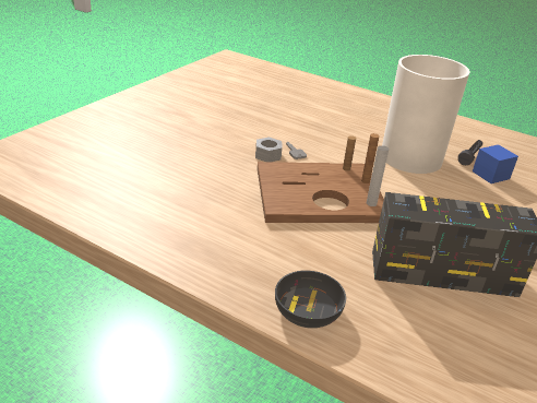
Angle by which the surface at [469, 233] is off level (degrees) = 88
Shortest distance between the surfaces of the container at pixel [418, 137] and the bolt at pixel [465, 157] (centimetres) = 1.8
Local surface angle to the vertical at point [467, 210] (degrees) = 90
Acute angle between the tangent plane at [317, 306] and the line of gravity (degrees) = 90
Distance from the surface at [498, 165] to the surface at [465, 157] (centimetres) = 5.1
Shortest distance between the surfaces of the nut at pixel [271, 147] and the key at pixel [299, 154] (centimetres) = 1.1
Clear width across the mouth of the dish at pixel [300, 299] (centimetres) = 5.8
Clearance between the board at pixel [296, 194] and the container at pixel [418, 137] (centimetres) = 3.7
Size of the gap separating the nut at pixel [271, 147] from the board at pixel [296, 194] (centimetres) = 1.6
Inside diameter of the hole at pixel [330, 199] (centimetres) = 4.1
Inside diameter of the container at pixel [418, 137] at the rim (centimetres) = 7.6
